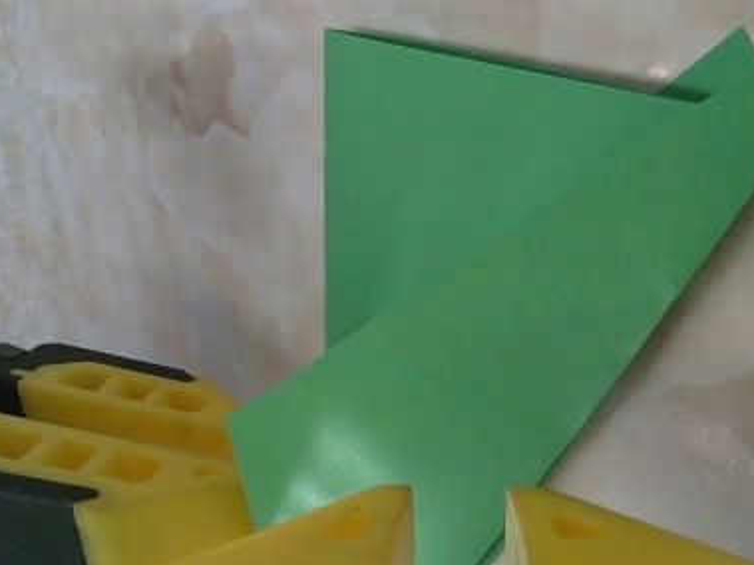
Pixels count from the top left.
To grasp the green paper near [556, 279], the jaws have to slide right.
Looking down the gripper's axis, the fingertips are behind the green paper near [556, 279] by 21 mm.
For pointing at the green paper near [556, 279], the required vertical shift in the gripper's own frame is up.
